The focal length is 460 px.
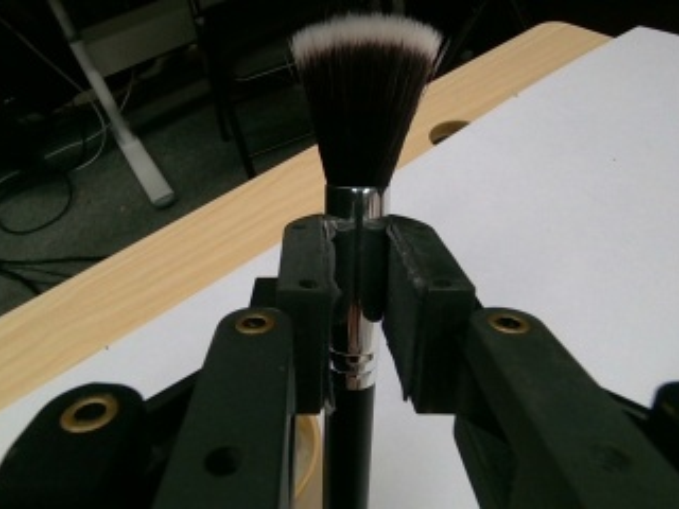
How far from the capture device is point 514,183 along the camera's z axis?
35.5 cm

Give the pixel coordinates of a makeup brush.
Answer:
(363,96)

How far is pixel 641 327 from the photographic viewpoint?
27.3 centimetres

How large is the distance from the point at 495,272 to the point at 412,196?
8.8 centimetres

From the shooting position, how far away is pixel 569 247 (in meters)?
0.313

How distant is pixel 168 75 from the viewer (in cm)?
186.1

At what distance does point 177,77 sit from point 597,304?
6.290 feet

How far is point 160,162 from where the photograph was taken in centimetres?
150.3

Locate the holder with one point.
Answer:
(304, 454)

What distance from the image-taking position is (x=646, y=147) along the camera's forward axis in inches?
14.59

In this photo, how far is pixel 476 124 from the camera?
40.2 centimetres

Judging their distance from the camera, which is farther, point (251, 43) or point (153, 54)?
point (153, 54)

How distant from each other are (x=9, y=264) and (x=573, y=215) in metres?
1.458

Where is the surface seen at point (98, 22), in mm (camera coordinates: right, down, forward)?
(-711, -686, 1327)

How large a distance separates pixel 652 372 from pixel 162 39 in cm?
152.2

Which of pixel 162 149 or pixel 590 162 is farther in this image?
pixel 162 149

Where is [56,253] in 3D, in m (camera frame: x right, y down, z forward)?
(-0.811, -0.003, 1.285)

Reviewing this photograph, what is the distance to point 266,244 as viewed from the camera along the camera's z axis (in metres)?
0.373

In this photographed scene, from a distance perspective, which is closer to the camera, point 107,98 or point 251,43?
point 251,43
